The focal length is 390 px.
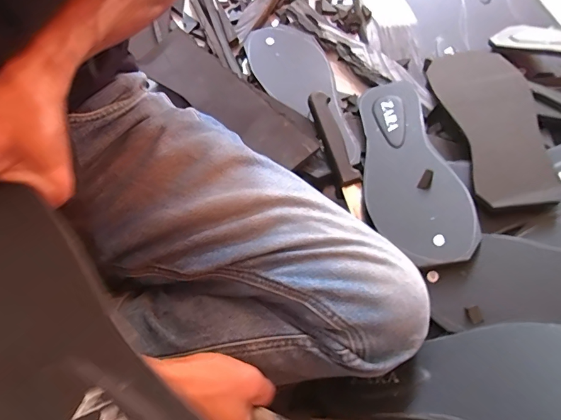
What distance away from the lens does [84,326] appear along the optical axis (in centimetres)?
19.7

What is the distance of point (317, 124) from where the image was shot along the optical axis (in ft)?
1.546

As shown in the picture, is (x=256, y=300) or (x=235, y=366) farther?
(x=256, y=300)

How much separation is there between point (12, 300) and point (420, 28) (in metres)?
0.607

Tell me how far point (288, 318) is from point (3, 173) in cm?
23.0

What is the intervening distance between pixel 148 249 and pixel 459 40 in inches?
20.47

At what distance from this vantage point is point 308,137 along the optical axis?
1.530 feet

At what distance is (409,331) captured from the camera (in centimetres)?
31.2

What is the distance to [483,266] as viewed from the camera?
15.54 inches

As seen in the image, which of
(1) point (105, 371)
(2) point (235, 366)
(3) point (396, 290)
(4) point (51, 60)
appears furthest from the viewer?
(3) point (396, 290)

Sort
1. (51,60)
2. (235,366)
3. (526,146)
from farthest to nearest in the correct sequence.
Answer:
(526,146) → (235,366) → (51,60)

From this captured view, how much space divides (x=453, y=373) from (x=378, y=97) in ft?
1.090

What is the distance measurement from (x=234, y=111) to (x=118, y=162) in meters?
0.177

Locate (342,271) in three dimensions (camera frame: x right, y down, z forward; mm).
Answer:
(50, 50, 317)

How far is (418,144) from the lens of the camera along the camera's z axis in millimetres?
456

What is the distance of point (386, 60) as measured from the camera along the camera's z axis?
21.45 inches

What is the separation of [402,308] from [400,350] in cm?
3.6

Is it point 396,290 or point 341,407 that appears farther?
point 341,407

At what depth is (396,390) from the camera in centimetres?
34.5

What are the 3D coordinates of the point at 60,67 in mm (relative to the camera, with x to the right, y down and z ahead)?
(-138, -89, 243)

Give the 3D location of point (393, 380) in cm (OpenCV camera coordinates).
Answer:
(10.1, 15.3, 35.1)

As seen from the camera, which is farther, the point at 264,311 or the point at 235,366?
the point at 264,311

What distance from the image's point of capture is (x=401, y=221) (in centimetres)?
42.3
